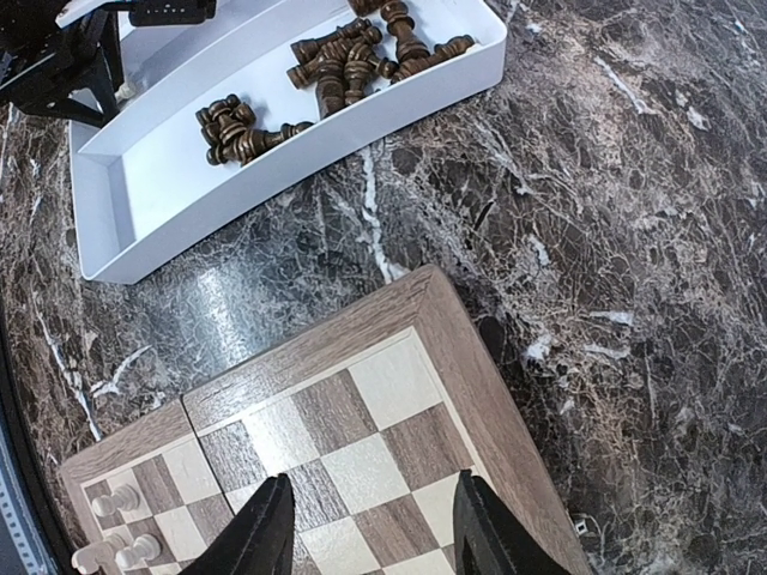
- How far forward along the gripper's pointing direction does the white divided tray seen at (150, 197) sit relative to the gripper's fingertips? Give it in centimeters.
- Estimated 17.8 cm.
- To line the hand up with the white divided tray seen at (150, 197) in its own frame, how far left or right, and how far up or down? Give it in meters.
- Move the gripper 0.146 m to the left and 0.039 m up.
